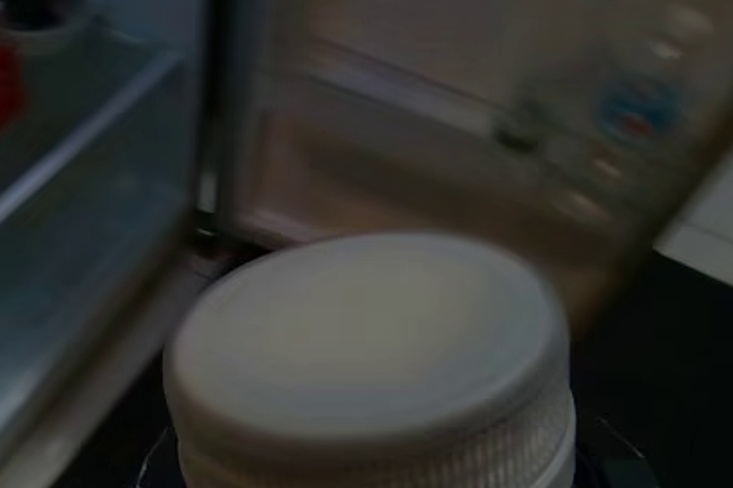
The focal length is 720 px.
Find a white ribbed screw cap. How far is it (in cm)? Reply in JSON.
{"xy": [370, 401], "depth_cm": 6.0}
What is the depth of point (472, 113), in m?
0.534
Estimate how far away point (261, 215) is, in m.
0.722
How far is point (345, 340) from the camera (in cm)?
6.7
